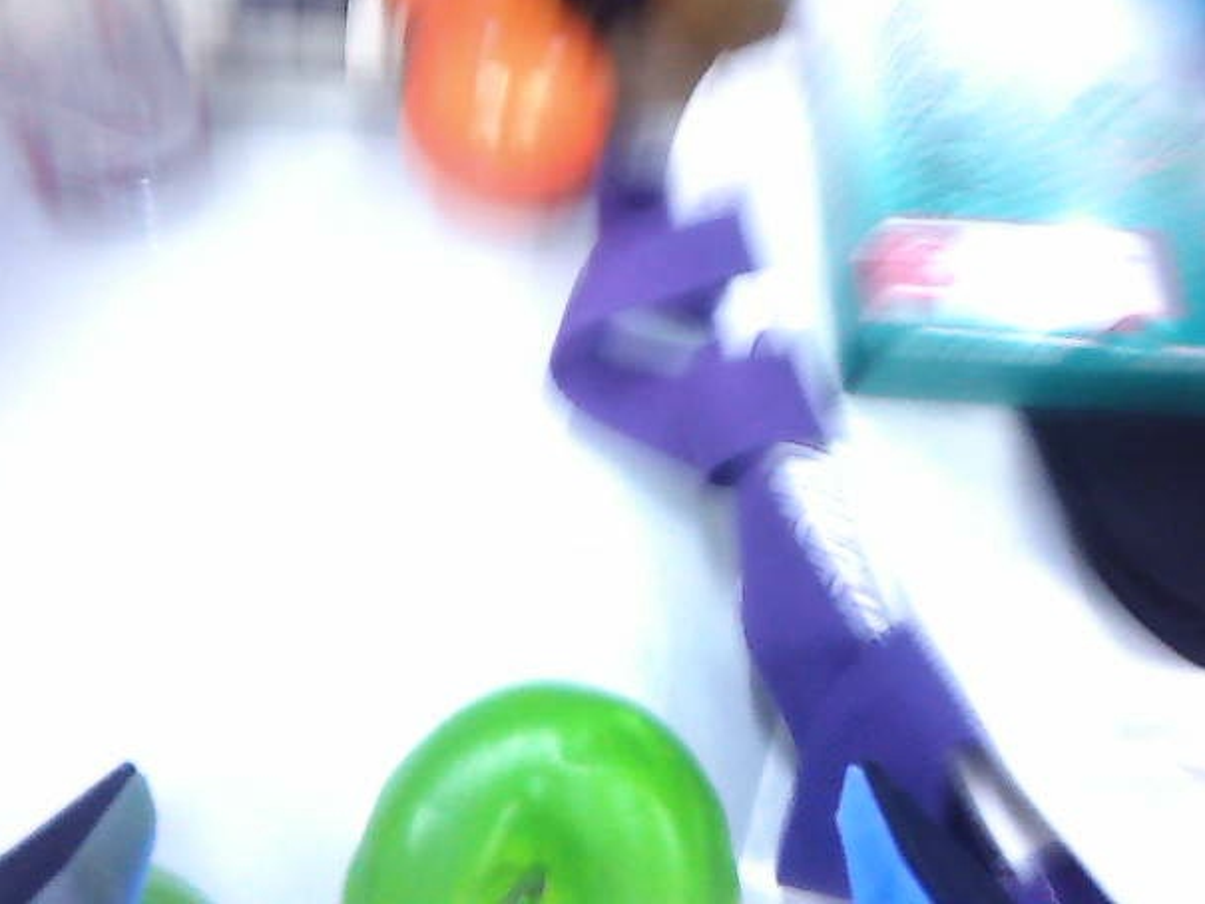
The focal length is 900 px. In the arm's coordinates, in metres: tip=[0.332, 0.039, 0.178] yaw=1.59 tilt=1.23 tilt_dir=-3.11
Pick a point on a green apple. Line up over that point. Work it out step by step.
Green apple: pixel (542, 805)
Spot straight below the gripper: below the image
Gap right in the image ~ -0.001 m
Gap up in the image ~ 0.022 m
Image right, in the arm's axes = (cos(yaw), sin(yaw)) = (cos(1.59), sin(1.59)) = (-0.019, 1.000)
Image up, in the arm's axes = (-sin(yaw), cos(yaw)) = (-1.000, -0.019)
Move = gap right * image right + gap up * image up = -0.001 * (-0.019, 1.000) + 0.022 * (-1.000, -0.019) = (-0.022, -0.001) m
New position = tip + move = (0.332, 0.039) + (-0.022, -0.001) = (0.310, 0.038) m
Length of the move = sqrt((-0.022)**2 + (-0.001)**2) = 0.022 m
Lined up to begin with (within 0.02 m)? 0.022 >= 0.02, so no
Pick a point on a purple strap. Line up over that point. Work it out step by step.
Purple strap: pixel (731, 387)
Spot straight below the gripper: below the image
Gap right in the image ~ 0.045 m
Gap up in the image ~ 0.133 m
Image right, in the arm's axes = (cos(yaw), sin(yaw)) = (cos(1.59), sin(1.59)) = (-0.019, 1.000)
Image up, in the arm's axes = (-sin(yaw), cos(yaw)) = (-1.000, -0.019)
Move = gap right * image right + gap up * image up = 0.045 * (-0.019, 1.000) + 0.133 * (-1.000, -0.019) = (-0.134, 0.042) m
New position = tip + move = (0.332, 0.039) + (-0.134, 0.042) = (0.198, 0.081) m
Length of the move = sqrt((-0.134)**2 + 0.042**2) = 0.140 m
Lined up to begin with (within 0.02 m)? 0.140 >= 0.02, so no
